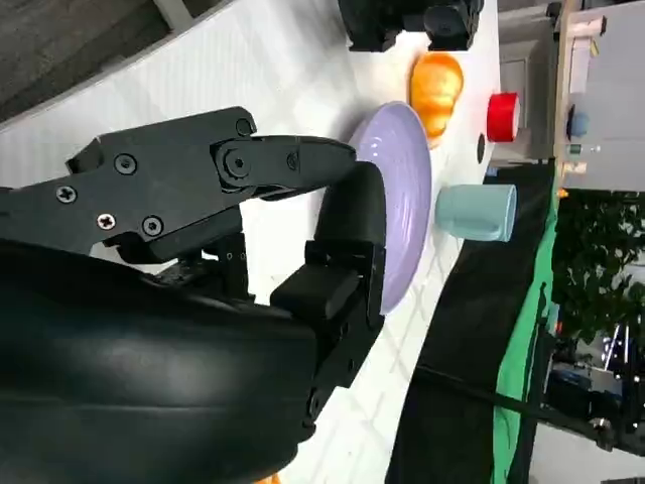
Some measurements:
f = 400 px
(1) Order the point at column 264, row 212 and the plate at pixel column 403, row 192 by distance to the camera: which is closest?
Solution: the point at column 264, row 212
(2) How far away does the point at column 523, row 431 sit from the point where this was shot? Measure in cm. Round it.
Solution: 108 cm
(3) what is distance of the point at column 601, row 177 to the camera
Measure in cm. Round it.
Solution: 239 cm
